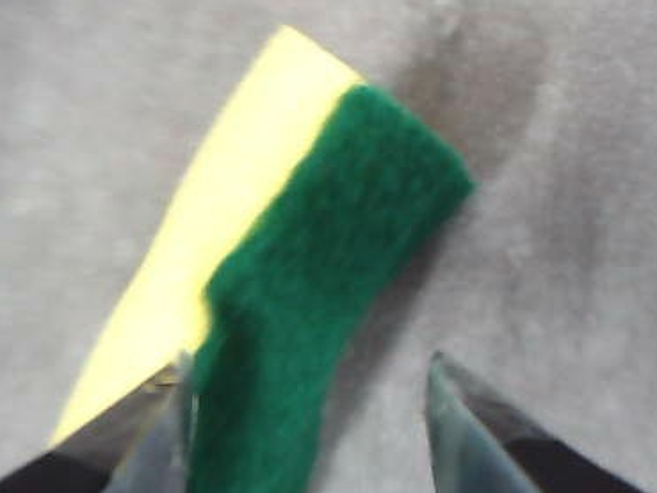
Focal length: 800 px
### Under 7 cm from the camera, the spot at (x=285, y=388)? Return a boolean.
false

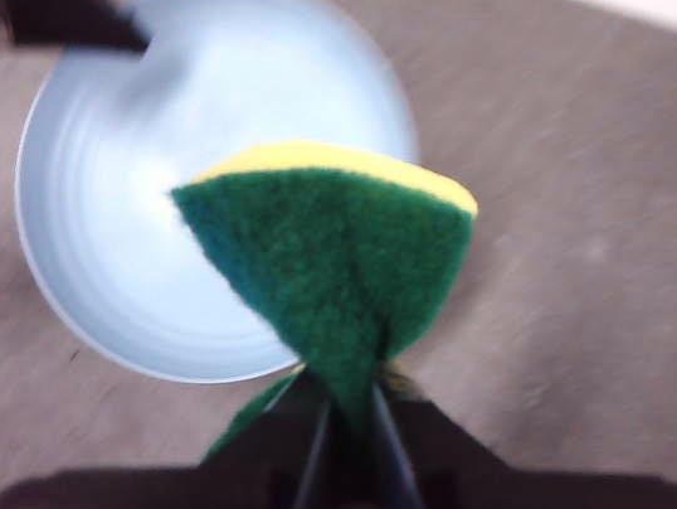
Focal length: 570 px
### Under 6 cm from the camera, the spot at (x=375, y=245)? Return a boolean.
false

